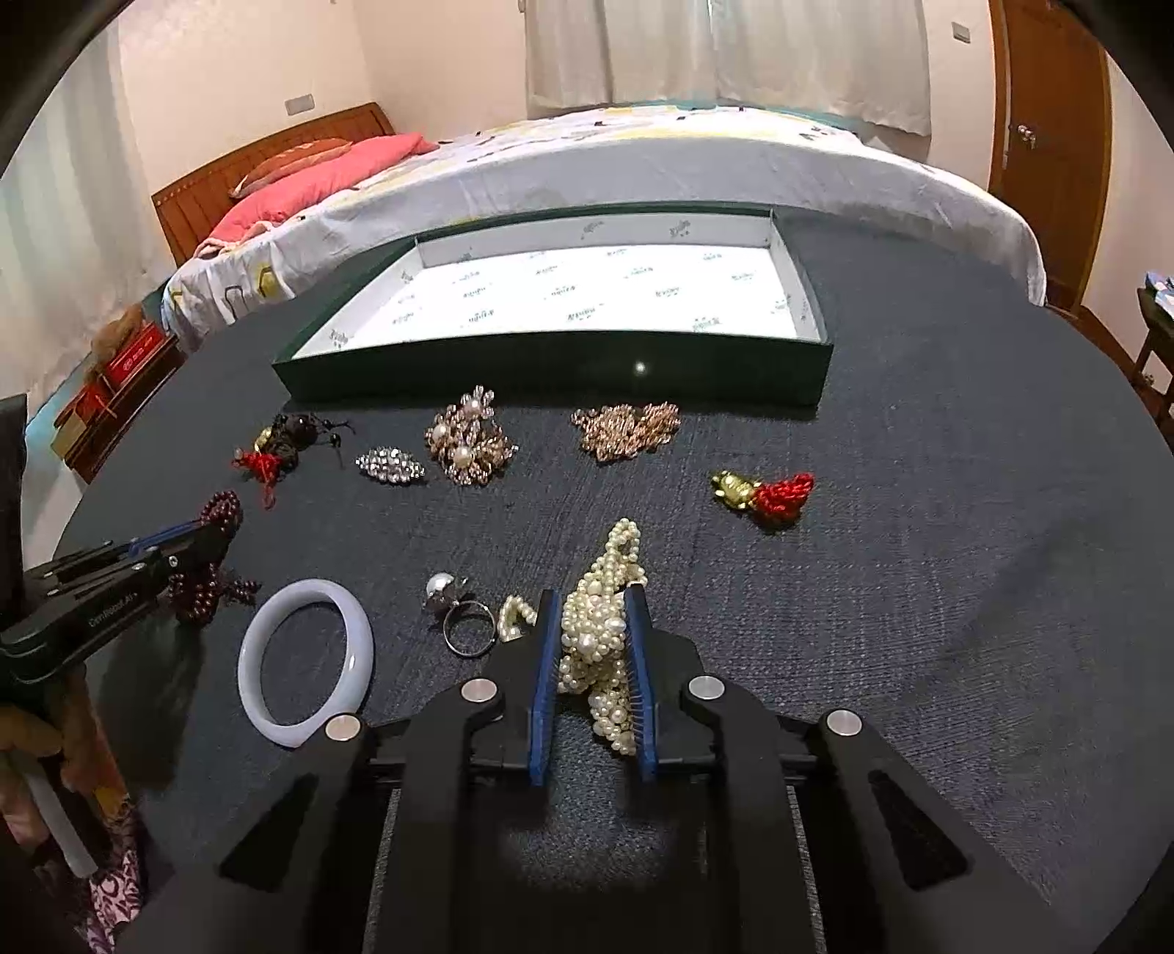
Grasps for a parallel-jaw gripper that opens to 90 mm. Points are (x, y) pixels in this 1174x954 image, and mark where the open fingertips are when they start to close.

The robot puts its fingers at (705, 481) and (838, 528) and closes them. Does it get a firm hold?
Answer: No

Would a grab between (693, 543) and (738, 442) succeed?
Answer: No

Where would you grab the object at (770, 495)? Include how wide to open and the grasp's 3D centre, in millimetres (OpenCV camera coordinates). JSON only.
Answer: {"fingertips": [[750, 562], [788, 455]], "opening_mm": 53, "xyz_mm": [65, 4, 154]}

